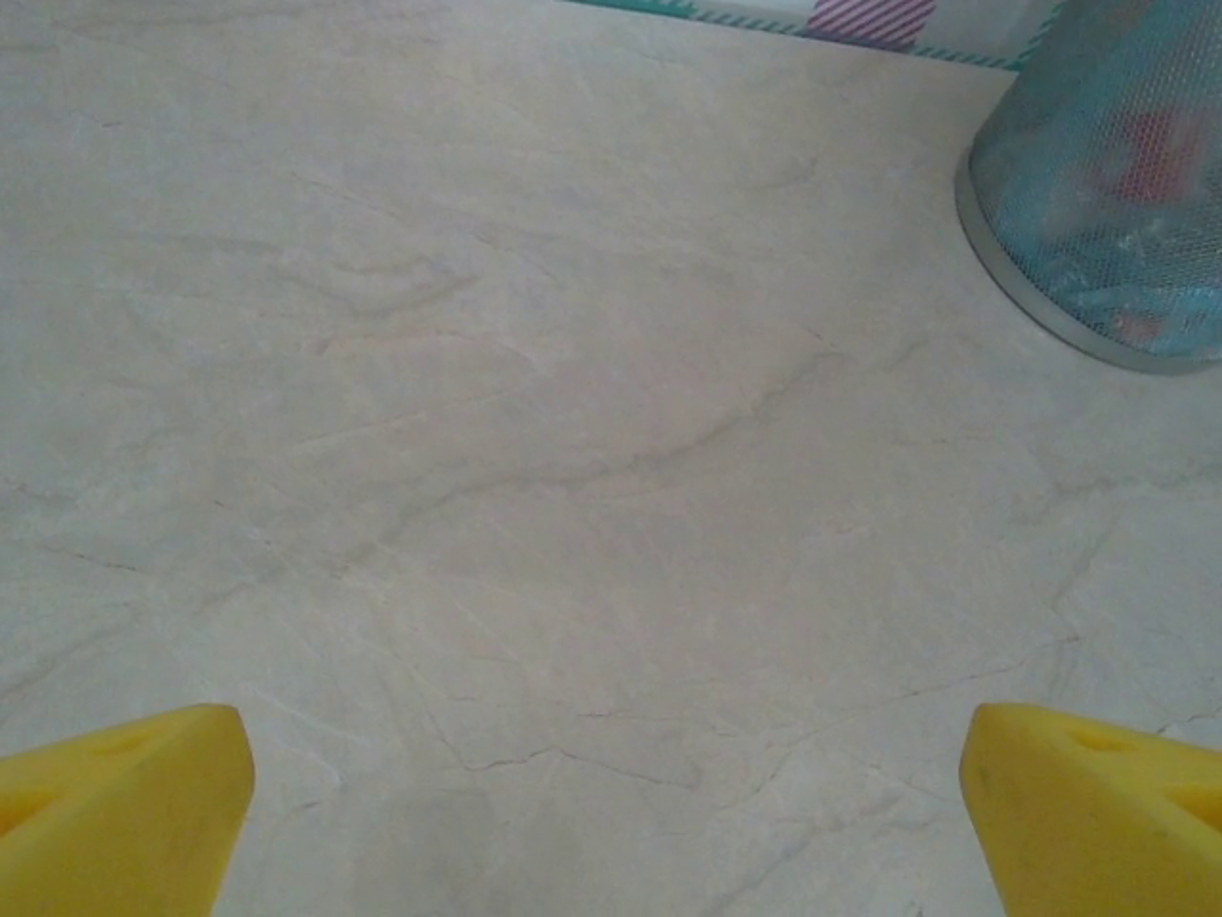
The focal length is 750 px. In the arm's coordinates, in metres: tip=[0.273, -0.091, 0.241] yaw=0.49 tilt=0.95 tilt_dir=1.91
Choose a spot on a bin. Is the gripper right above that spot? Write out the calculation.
Bin: at (1098, 211)
Where the gripper would land: (486, 816)
Error right in the image: about 0.288 m
Error up in the image: about 0.278 m
Image right, in the arm's axes = (cos(yaw), sin(yaw)) = (cos(0.49), sin(0.49)) = (0.882, 0.471)
Image up, in the arm's axes = (-sin(yaw), cos(yaw)) = (-0.471, 0.882)
Move = error right * image right + error up * image up = 0.288 * (0.882, 0.471) + 0.278 * (-0.471, 0.882) = (0.123, 0.381) m
Goal = tip + move = (0.273, -0.091) + (0.123, 0.381) = (0.396, 0.290) m
Length of the move = sqrt(0.123^2 + 0.381^2) = 0.400 m
Lined up (within 0.02 m)? 0.400 >= 0.02, so no
